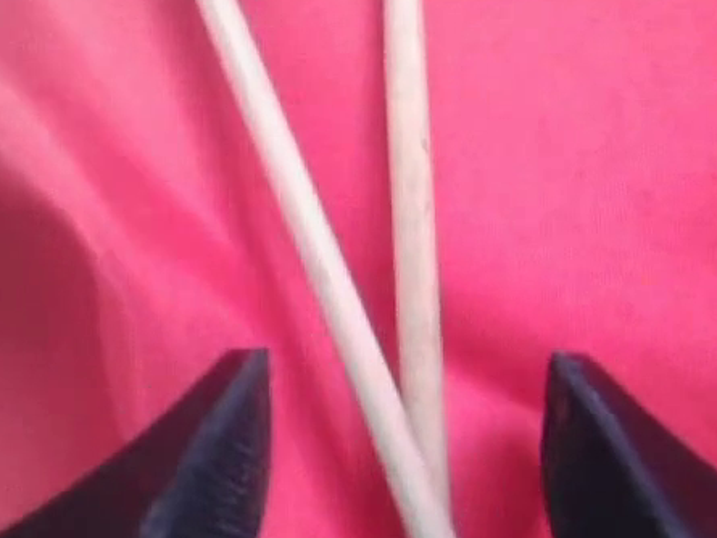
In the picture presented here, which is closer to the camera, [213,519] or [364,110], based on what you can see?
[213,519]

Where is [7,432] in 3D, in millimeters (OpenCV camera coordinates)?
(-64, 30, 155)

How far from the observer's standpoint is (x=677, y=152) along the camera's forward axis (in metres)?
0.127

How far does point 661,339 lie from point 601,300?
0.037ft

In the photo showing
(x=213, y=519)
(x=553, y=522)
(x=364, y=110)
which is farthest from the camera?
(x=364, y=110)

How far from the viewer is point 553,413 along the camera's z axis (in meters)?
0.112

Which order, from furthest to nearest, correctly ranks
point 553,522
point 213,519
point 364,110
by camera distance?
point 364,110 → point 553,522 → point 213,519

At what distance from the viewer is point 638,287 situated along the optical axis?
13.0cm

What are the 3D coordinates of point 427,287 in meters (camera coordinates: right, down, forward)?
(0.011, 0.003, 0.126)

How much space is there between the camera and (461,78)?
0.438ft

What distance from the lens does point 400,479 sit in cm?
12.0

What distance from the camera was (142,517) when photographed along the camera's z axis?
77 mm

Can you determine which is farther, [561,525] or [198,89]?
[198,89]

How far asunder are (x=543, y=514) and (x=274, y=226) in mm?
64

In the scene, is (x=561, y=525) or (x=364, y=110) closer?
(x=561, y=525)

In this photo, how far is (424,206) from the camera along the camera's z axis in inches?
5.10

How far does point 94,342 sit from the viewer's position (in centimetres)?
15.0

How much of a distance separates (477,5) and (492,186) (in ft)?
0.102

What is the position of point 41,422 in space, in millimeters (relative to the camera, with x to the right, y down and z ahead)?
(-58, 28, 154)

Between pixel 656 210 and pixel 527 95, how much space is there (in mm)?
29

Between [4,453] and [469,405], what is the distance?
0.087 metres

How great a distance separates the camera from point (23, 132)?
148 millimetres

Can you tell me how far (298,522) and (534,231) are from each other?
0.063 meters
